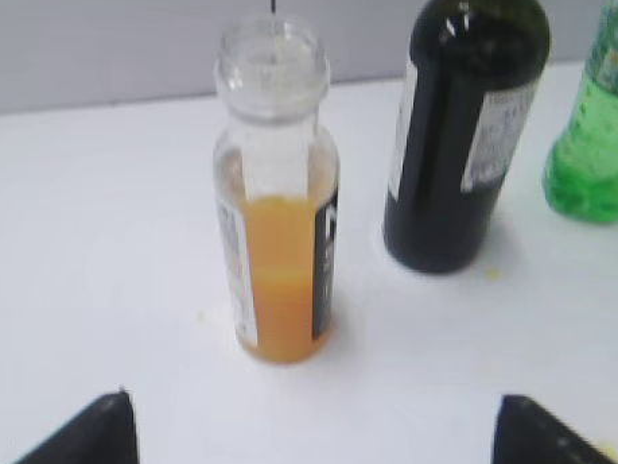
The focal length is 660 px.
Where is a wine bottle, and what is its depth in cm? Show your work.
Location: (478, 50)
Edge pixels: (402, 106), (524, 124)
Size in pixels = √((524 - 402)² + (124 - 106)²) = 123 px
True size ≈ 5.6 cm
Depth = focal length · true size / size in pixels = 660 · 5.6 / 123 = 30.0 cm
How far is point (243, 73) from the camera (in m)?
0.217
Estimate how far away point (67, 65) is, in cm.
46.9
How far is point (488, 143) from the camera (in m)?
0.303
